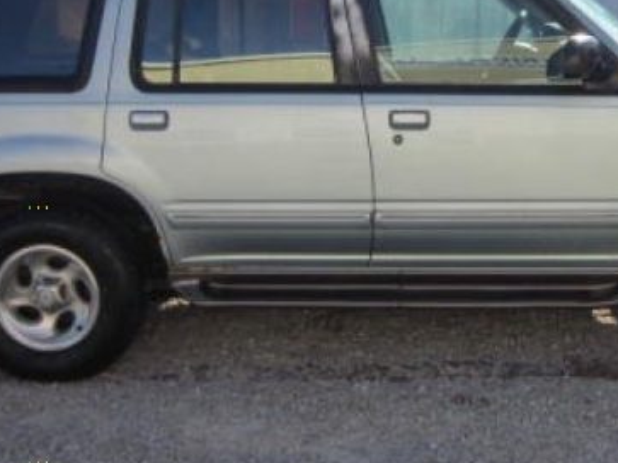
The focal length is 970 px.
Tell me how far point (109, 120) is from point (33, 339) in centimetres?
103

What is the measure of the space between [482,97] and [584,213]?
647 mm

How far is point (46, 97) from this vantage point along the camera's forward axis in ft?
13.4

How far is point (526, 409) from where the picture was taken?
3932 mm

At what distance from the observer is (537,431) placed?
3.75 metres

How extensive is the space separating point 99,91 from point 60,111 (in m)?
0.18

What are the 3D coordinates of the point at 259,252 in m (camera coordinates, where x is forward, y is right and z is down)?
(4.21, -0.21, 0.09)

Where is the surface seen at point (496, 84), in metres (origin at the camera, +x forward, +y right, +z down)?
(3.92, 0.77, -0.61)

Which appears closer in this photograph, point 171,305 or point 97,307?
point 97,307

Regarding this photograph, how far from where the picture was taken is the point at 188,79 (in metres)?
4.07

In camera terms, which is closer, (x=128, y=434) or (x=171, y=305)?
(x=128, y=434)

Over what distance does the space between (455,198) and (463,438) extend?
3.14ft

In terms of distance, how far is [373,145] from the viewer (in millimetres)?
3977

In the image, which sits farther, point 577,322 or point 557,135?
point 577,322

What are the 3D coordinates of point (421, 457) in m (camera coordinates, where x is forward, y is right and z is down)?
(3.61, 0.41, 0.81)

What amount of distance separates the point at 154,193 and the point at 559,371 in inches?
75.2

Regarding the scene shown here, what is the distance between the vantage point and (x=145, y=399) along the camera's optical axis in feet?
13.8

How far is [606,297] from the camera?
401cm

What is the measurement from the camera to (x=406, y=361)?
4.47 metres

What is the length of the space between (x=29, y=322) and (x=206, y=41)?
1.45 metres

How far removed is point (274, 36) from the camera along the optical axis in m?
4.05
